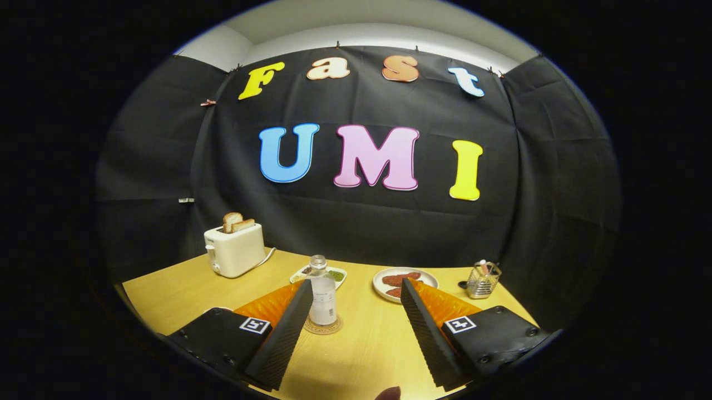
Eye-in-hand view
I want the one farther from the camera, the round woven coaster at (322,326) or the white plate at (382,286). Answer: The white plate
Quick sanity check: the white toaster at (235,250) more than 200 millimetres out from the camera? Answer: Yes
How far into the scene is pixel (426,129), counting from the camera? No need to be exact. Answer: 677 millimetres
